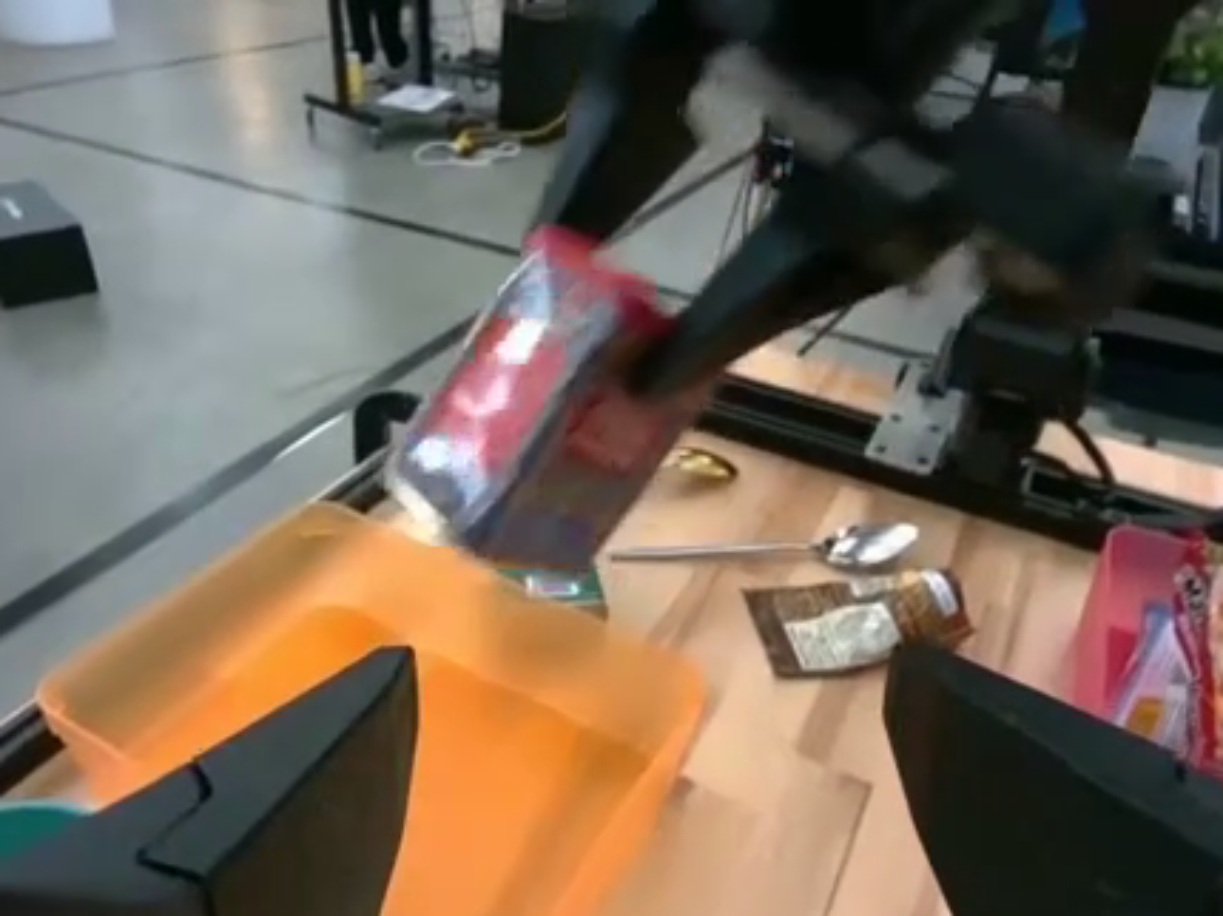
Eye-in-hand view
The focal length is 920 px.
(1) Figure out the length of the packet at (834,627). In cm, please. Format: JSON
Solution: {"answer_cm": 12.1}
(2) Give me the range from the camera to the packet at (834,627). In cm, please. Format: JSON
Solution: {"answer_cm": 55.5}
